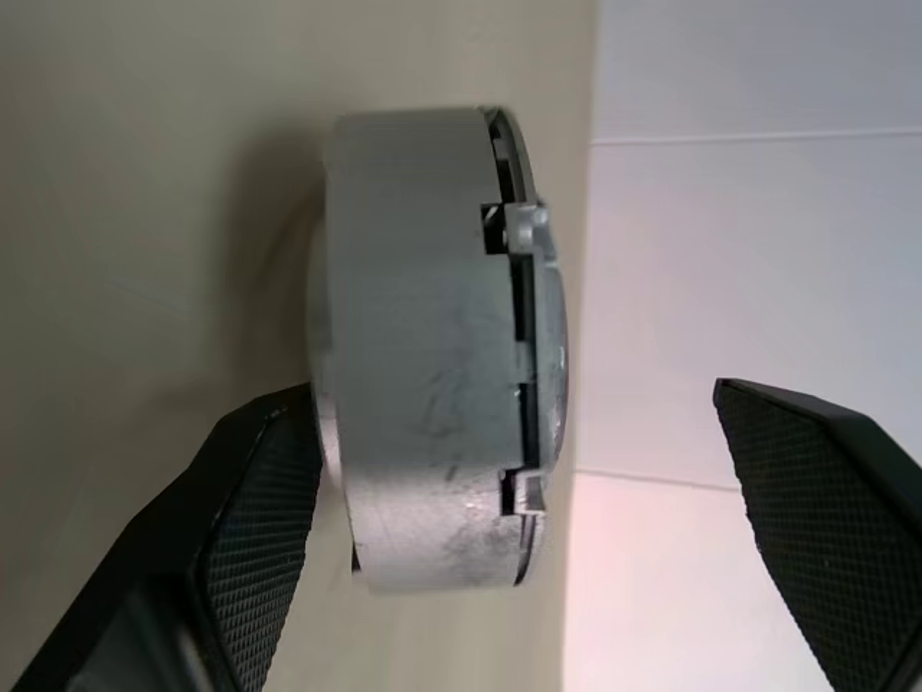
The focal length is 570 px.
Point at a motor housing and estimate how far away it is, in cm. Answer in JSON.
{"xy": [419, 362], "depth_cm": 7.8}
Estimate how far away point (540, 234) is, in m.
0.085
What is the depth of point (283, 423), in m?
0.075
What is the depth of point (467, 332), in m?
0.079
